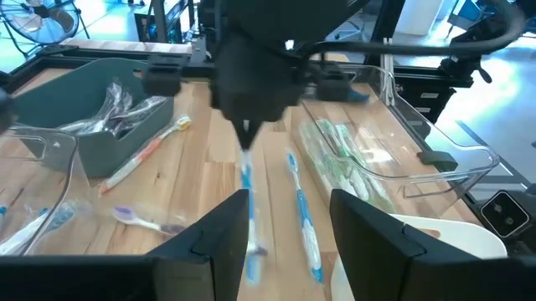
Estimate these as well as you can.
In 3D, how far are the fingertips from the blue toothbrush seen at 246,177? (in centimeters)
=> That's about 27.2 cm.
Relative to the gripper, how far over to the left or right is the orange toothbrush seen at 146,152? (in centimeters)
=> Around 18.9 cm left.
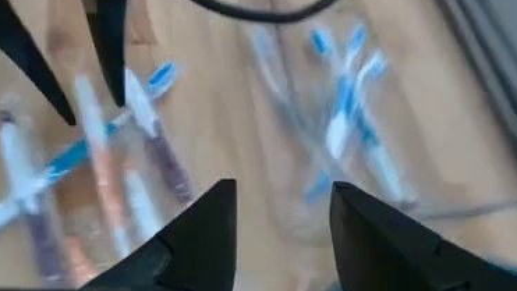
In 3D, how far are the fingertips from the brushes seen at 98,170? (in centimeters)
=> That's about 21.7 cm.
